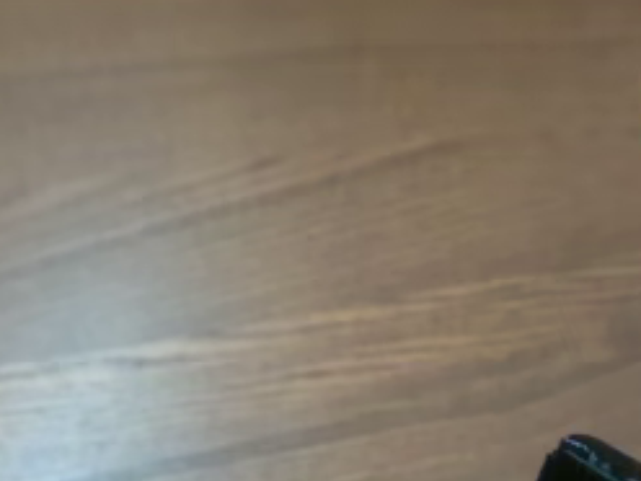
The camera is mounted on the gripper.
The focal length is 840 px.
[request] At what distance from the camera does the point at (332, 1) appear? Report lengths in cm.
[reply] 72.1cm.
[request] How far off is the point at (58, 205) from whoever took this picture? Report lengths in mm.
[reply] 545mm.
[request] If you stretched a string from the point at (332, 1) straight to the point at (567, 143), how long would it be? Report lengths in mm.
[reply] 232mm.
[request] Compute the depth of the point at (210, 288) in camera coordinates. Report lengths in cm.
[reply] 56.9cm.
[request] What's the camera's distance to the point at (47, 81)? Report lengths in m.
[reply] 0.578m.
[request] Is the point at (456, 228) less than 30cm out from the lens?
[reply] Nope.
